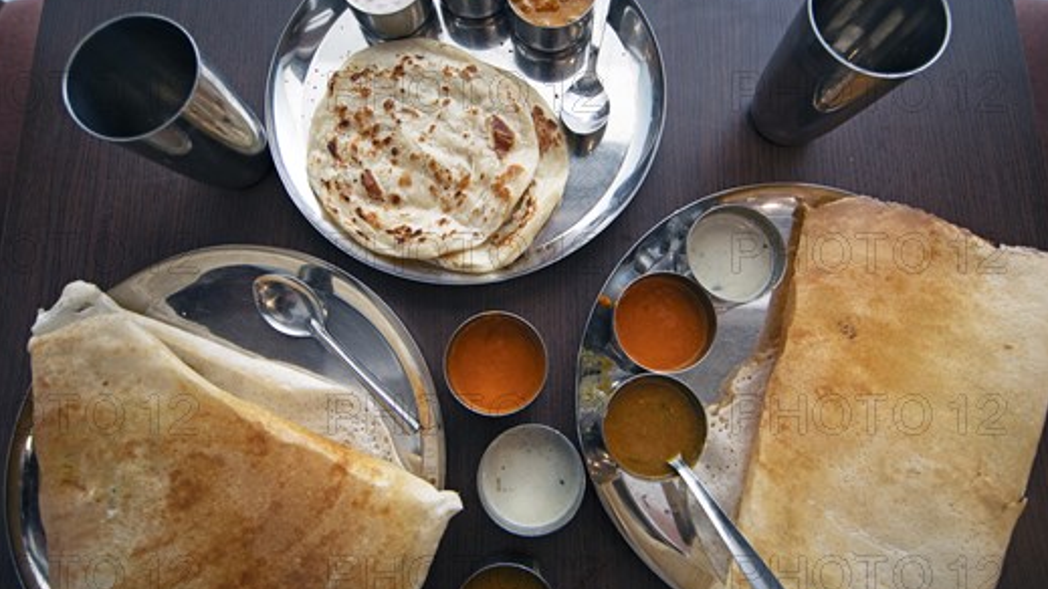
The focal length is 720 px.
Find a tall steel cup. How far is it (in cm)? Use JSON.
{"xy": [164, 101], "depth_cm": 45.2}
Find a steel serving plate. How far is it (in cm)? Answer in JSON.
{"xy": [729, 349], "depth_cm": 45.2}
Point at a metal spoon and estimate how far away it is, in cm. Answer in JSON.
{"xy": [588, 83], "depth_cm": 48.7}
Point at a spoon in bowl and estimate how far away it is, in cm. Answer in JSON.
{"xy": [667, 452], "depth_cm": 41.1}
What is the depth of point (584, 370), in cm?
44.6
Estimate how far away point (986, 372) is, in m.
0.426
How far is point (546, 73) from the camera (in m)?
0.505
